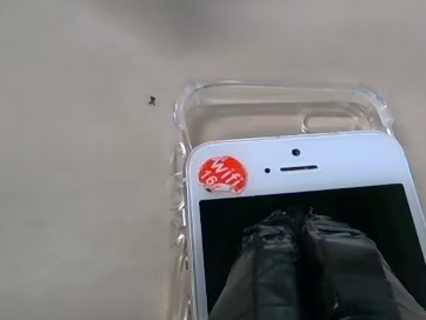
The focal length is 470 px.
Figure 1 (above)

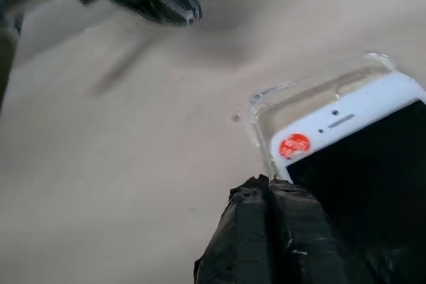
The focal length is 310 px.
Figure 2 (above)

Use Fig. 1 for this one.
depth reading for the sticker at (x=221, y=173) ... 114 millimeters
